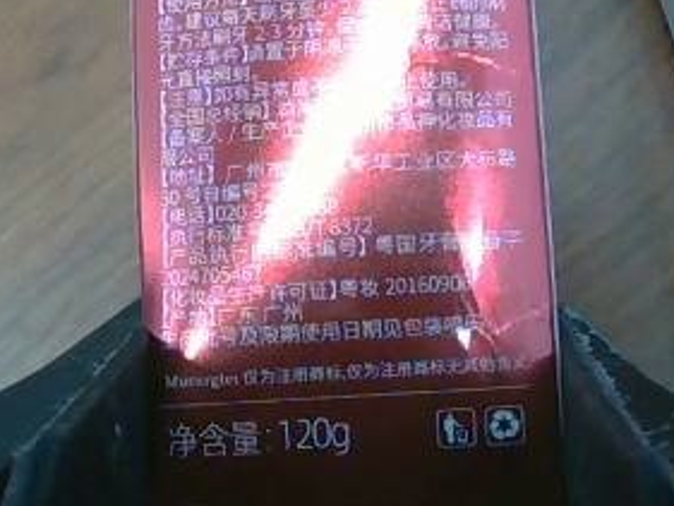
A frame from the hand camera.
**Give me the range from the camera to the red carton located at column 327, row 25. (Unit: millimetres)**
123 millimetres.

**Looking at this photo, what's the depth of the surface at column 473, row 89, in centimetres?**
12.1 centimetres.

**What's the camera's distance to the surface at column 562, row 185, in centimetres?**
16.0 centimetres.

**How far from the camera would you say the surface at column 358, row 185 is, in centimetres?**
12.2 centimetres.

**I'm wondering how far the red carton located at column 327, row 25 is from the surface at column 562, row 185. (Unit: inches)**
2.3 inches.

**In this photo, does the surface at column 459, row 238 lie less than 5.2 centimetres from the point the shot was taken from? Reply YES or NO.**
NO.

